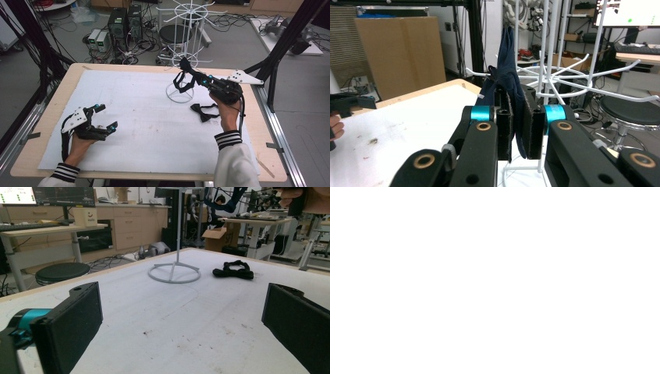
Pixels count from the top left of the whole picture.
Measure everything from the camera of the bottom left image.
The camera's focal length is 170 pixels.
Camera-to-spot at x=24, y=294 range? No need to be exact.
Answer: 37 centimeters
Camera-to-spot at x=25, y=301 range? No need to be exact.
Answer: 30 centimeters
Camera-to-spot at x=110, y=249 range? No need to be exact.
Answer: 279 centimeters
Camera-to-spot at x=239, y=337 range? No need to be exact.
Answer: 23 centimeters
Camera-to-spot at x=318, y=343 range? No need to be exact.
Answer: 6 centimeters
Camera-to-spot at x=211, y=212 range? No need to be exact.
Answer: 352 centimeters
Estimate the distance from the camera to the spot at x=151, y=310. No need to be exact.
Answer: 29 centimeters
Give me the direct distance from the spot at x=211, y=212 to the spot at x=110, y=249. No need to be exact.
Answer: 219 centimeters
